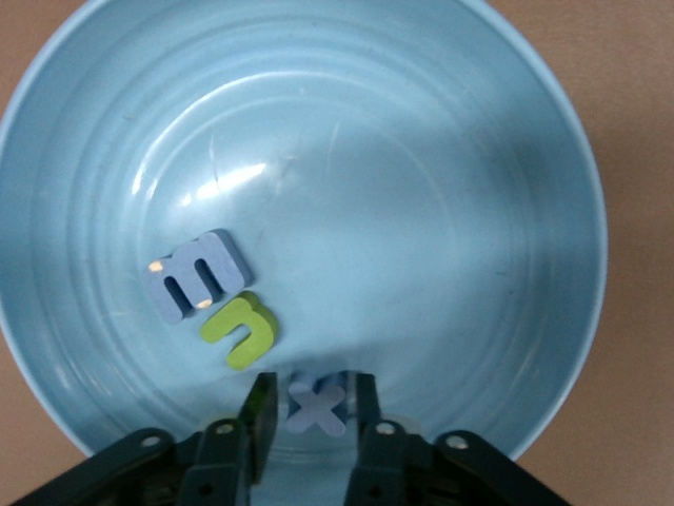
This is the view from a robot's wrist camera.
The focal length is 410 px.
Question: Should the jaws be shifted right to match up with the blue plate at column 390, row 157? (yes/no)
Answer: Yes.

Question: What's the camera depth reading for the blue plate at column 390, row 157 (inches)? Digits only.
Answer: 5.6

Question: Up or down, in the image from the gripper's camera, to point the fingers at the blue plate at column 390, row 157?
Answer: up

